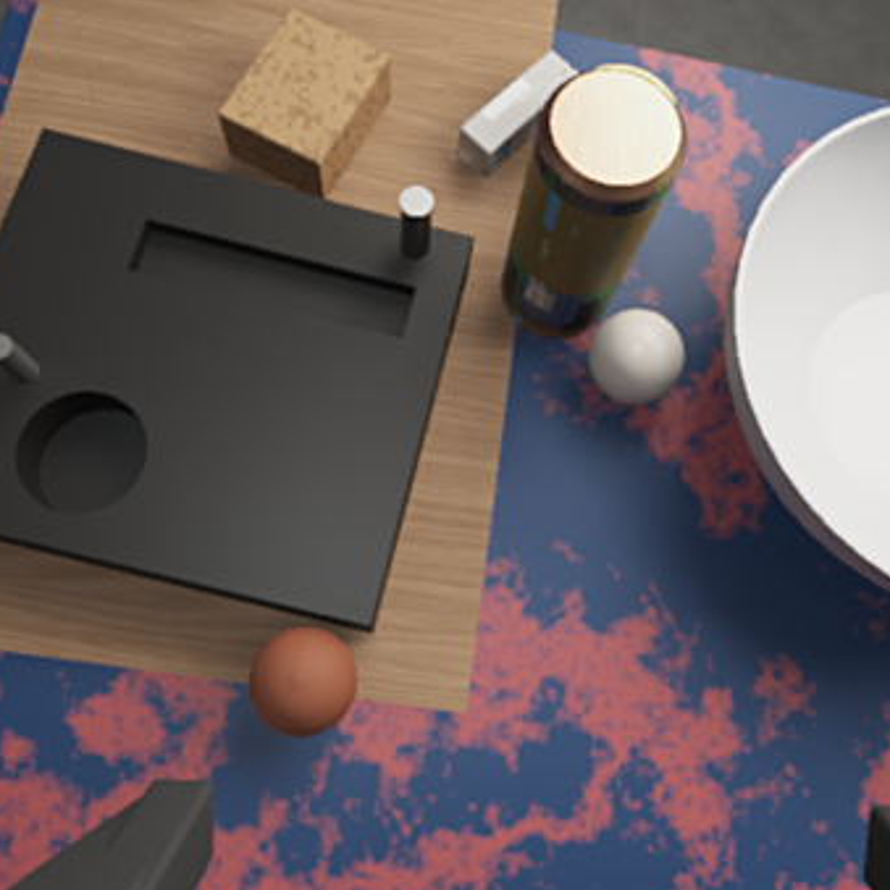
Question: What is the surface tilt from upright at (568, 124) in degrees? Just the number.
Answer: 90

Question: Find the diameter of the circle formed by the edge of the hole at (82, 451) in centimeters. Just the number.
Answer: 5.1

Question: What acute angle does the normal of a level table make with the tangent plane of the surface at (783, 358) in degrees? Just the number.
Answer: 62

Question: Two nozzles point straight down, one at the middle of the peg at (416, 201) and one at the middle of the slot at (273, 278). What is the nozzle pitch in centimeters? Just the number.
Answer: 6.3

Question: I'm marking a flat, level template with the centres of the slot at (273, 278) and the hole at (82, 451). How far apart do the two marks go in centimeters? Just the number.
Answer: 10.6

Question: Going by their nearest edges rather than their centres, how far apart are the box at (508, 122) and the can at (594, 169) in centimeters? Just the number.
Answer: 4.1

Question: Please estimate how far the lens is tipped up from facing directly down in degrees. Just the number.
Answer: 16

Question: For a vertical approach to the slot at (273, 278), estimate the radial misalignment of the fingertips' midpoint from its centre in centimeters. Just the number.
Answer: 20.6

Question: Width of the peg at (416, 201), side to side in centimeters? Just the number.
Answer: 1.3

